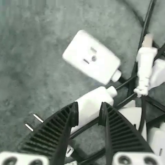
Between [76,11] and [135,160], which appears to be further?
[76,11]

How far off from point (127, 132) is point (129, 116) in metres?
0.052

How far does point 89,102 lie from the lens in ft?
0.479

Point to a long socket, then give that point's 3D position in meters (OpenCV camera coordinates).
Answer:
(93, 98), at (0.010, 0.015, 0.146)

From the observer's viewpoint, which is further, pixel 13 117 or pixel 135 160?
pixel 13 117

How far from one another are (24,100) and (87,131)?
7.6cm

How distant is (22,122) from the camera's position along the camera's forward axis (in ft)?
0.569

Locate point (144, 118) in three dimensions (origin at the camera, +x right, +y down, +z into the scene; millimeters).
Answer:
(56, 33, 141)

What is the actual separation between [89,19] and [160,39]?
7.7 centimetres

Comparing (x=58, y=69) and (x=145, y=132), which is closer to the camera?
(x=145, y=132)

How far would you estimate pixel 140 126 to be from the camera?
13.9 centimetres

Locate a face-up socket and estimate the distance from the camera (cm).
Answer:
[91,58], 14.6 cm

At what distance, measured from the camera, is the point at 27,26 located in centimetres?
17.5

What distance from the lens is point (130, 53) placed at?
0.537 ft

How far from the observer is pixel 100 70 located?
5.75 inches

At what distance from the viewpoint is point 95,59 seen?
0.146m

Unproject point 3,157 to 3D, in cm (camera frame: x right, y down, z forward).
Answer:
(-3.6, 3.4, 7.2)

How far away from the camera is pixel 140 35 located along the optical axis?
0.163 metres

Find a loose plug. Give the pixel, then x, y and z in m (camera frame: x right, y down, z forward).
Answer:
[38,118], at (-0.047, 0.039, 0.170)
